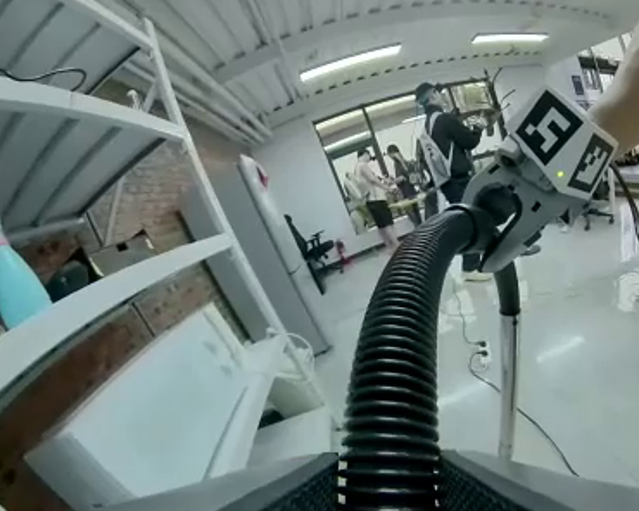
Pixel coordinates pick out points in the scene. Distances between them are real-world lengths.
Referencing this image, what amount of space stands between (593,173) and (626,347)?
1.34m

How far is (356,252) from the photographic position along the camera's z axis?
4767mm

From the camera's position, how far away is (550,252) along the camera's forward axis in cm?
183.5

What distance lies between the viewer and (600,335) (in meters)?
0.79

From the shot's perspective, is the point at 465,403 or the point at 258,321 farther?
the point at 258,321

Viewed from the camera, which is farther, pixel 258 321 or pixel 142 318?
pixel 258 321

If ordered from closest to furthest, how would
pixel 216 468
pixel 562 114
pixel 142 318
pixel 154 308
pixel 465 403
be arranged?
pixel 562 114, pixel 216 468, pixel 465 403, pixel 142 318, pixel 154 308

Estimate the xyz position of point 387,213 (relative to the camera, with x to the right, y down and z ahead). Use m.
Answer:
(0.927, -0.614, 3.635)

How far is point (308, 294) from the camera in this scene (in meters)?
1.91

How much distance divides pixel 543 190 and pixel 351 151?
477.2cm

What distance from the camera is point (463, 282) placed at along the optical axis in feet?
6.65

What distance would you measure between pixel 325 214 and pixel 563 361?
13.777 ft

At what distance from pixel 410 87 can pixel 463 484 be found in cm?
535.4

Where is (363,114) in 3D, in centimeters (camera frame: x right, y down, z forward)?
(66.2, -247.4, 447.0)

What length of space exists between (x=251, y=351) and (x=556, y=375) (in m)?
1.31

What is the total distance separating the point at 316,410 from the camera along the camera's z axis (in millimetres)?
1076

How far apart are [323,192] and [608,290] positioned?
4198mm

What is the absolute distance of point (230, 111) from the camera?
3.33m

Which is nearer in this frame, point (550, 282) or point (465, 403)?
point (465, 403)

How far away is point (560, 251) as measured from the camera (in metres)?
1.78

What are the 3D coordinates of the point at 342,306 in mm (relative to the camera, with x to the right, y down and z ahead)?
(240, 538, 2765)

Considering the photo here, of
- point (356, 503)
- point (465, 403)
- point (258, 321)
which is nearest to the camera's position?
point (356, 503)

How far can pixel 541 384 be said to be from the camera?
75.8 centimetres
